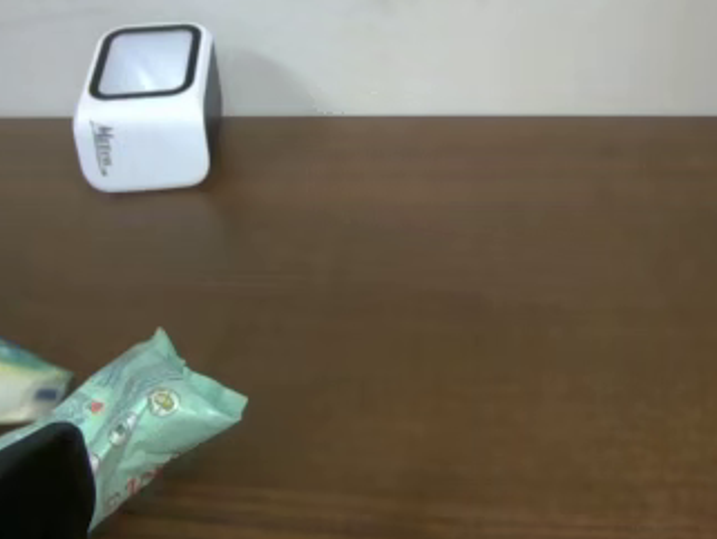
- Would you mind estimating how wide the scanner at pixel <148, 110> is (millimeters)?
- 94 mm
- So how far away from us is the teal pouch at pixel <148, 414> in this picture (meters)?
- 0.274 m
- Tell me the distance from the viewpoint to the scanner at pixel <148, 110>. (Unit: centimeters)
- 50.2 cm
